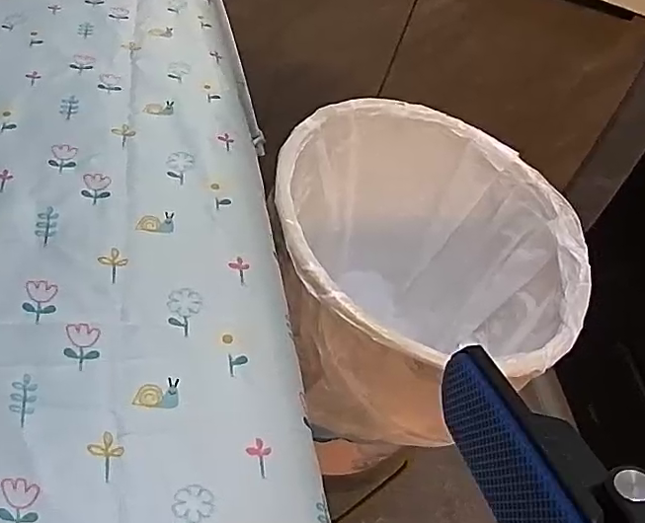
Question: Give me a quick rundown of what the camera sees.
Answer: A round bin with a translucent white liner stands on a brown tiled floor, beside a surface covered in a light printed cloth. A blue and black gripper finger reaches in from the lower right.

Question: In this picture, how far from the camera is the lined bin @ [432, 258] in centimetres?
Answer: 58.0 cm.

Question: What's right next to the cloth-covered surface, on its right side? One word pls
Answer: Bin

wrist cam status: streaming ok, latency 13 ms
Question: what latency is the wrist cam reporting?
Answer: The wrist cam is reporting a latency of 13 ms.

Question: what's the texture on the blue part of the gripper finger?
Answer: a fine grid

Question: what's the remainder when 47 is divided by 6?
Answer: The remainder is 5.

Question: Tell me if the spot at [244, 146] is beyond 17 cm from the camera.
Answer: Yes.

